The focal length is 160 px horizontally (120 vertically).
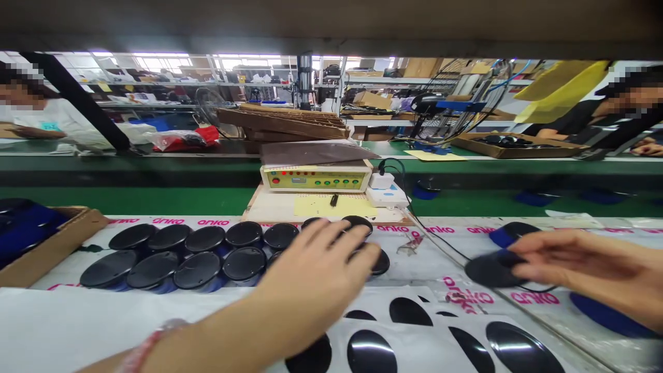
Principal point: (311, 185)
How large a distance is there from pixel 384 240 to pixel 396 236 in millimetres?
32

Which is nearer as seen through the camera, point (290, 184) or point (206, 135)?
point (290, 184)

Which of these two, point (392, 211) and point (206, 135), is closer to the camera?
point (392, 211)

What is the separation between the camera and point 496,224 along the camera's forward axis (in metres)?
0.364

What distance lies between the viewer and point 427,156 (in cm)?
71.2

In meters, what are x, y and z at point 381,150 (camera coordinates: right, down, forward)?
(0.725, -0.476, 1.665)

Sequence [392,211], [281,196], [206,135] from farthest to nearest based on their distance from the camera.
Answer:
[206,135], [281,196], [392,211]

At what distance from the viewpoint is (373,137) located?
2.514 metres

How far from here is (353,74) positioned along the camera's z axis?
146.7 centimetres

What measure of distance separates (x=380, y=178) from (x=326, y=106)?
1778mm

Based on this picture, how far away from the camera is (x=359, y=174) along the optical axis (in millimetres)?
386

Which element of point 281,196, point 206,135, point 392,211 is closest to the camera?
point 392,211

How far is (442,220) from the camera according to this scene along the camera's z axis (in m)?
0.375

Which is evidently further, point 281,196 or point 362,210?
point 281,196

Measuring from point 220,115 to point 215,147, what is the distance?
33.3cm

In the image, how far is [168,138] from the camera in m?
0.696

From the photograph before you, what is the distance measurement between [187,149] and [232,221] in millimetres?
641

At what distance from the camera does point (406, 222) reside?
0.346 m

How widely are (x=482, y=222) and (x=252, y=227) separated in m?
0.504

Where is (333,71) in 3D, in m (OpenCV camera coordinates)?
(0.207, -1.401, 1.497)

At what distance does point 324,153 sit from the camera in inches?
17.05

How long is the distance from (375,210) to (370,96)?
1.941 meters

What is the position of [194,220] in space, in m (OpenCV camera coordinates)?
(-0.257, 0.101, 0.355)
